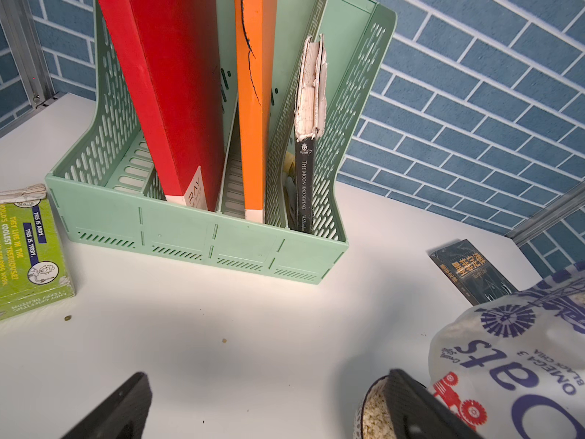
> What's the range from the camera to the small patterned white bowl in cm? Number only. (Use "None" if it's out of view.)
21.4
> What distance is the spot at pixel column 538, row 406 from the camera at in cm? Number only.
14.5
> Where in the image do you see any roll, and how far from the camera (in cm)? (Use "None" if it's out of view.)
None
> Find a black book. Give the pixel, then the depth in cm. (Use "None" if it's out of view.)
column 465, row 273, 51.0 centimeters
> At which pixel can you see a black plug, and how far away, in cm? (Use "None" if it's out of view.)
None
> Which is farther out, the spot at pixel column 512, row 300 or the spot at pixel column 215, row 310?
spot at pixel column 215, row 310
